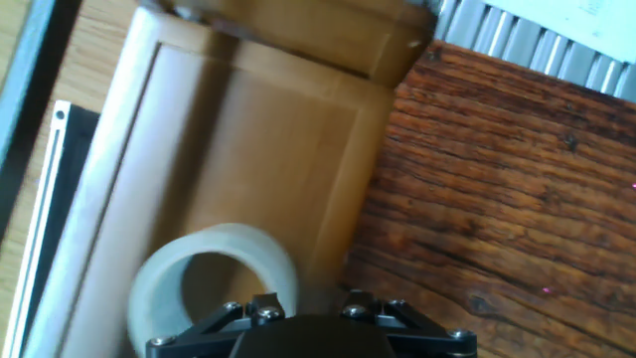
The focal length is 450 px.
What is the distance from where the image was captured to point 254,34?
327 mm

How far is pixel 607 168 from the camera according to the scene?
0.600 metres

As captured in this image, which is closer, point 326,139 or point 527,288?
point 326,139

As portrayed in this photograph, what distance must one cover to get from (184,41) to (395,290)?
41.7 centimetres

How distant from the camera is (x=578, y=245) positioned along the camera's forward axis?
23.56 inches

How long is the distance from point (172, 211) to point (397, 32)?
207 millimetres

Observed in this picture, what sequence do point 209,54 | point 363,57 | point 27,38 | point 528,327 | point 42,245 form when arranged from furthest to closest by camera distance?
point 42,245
point 528,327
point 209,54
point 363,57
point 27,38

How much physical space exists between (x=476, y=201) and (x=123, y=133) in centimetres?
44.7

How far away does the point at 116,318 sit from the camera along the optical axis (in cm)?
33.4

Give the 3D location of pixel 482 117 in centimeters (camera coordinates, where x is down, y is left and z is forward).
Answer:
(-7.6, -21.6, 60.2)

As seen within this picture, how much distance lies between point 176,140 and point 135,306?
122 millimetres

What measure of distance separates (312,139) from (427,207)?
0.314m

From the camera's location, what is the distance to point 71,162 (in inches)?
26.13

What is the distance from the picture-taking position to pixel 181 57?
0.332 m

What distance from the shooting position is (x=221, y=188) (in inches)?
13.12

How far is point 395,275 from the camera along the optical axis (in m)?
0.598

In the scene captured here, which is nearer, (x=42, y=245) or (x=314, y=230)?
(x=314, y=230)

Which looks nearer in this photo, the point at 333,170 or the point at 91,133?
the point at 333,170

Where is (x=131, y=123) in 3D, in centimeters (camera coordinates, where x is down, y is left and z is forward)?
(-3.8, 14.0, 33.2)

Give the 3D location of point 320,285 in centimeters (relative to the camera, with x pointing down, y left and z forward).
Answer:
(8.2, 0.0, 33.2)

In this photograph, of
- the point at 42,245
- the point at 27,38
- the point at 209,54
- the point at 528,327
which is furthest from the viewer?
the point at 42,245

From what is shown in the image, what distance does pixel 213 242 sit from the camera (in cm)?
27.3

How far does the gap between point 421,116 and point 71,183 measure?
519 millimetres
